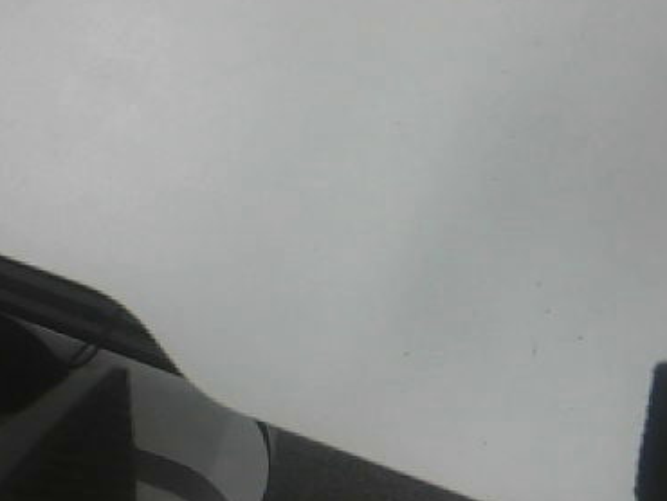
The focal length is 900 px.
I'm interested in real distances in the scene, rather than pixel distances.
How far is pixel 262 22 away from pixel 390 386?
0.435ft

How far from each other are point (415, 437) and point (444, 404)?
0.61 inches

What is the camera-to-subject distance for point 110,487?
11.3 centimetres

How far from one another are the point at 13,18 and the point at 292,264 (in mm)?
123

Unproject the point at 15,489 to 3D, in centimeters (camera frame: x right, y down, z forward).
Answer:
(-3.0, 2.2, 8.9)

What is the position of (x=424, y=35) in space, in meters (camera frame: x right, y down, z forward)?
(0.031, -0.072, 0.298)

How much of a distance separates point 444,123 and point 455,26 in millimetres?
33

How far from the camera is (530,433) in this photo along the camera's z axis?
0.318 metres

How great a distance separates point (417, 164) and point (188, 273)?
0.087 metres

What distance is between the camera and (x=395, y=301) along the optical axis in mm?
313

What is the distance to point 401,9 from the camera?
29.7 cm

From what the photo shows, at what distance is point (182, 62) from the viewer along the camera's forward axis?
0.302 meters

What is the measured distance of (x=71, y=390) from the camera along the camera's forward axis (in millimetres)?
110

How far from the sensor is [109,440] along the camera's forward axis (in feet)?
0.367

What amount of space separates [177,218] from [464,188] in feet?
0.324

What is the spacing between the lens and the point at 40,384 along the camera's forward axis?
65.1cm

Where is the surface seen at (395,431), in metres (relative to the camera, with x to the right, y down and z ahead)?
(0.022, 0.063, 0.320)

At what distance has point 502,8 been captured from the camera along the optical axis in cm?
29.6
